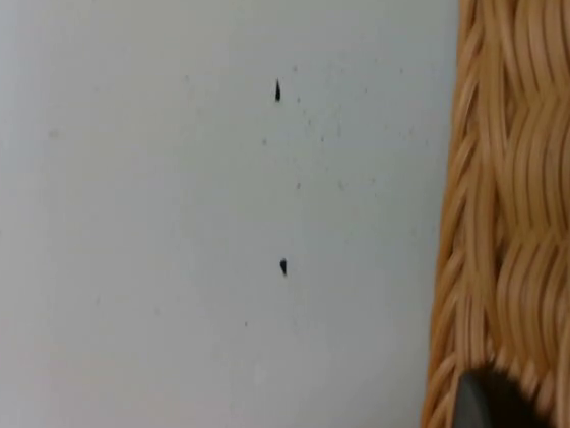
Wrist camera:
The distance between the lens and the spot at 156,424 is 17 cm.
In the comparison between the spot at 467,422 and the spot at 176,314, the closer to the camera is the spot at 467,422.
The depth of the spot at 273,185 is 18 cm.
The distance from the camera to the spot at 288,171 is 18 cm.
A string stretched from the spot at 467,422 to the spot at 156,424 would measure 9 cm.
